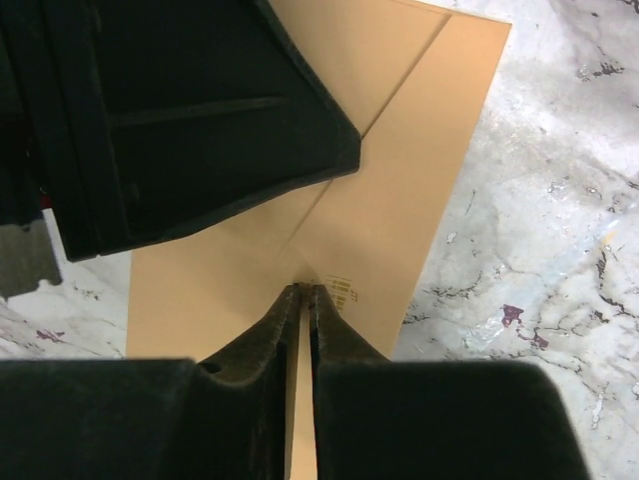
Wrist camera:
Question: Estimate the camera's range to the envelope at (399, 200). Give it in centimetres.
Answer: 14 centimeters

Question: What's the depth to point (214, 109) (centimetres)?
Answer: 8 centimeters

Question: How far away from the viewer does point (613, 380) sit (centimetres)?
Answer: 15 centimeters

Question: Distance between the envelope at (399, 200) and point (284, 331) please
Give it in centimetres.
Answer: 6 centimeters

Question: From the camera, how far is point (284, 331) (centimetres)?
Answer: 10 centimeters

Question: what is distance of point (99, 42) to the camera
Give it in centimetres.
Answer: 7 centimeters

